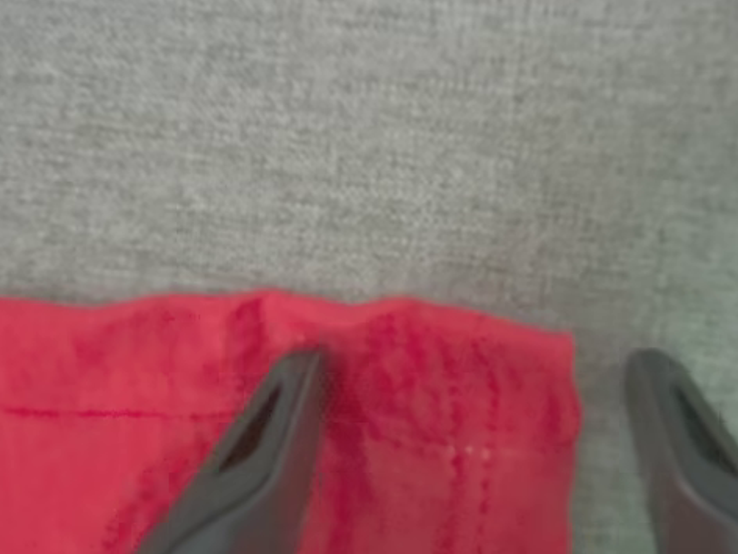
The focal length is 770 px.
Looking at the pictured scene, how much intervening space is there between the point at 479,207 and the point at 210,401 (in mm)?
43

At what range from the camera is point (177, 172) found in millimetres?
104

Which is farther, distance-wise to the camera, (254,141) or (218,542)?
(254,141)

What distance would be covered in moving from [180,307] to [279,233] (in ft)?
0.051

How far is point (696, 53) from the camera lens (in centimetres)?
9.8

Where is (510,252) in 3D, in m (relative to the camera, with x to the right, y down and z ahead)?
(0.018, -0.003, 0.098)

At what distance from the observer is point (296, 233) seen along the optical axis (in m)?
0.102

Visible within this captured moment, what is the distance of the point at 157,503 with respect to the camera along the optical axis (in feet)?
0.326

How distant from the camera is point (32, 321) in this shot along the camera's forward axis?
103 millimetres

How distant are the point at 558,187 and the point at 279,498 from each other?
0.052 metres

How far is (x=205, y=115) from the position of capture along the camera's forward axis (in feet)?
0.343

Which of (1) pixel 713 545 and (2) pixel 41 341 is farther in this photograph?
(2) pixel 41 341

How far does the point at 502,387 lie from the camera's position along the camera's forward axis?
0.095 metres

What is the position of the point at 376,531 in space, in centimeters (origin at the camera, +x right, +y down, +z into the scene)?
(0.1, 3.3, 9.7)

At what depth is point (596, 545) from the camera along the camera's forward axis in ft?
0.311

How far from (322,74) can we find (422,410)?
0.046m

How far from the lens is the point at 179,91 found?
105mm

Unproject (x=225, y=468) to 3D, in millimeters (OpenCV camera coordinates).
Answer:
(-16, 21, 86)

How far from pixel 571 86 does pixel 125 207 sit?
60 mm

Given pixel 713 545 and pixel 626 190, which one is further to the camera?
pixel 626 190

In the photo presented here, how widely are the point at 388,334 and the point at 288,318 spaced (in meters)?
0.013
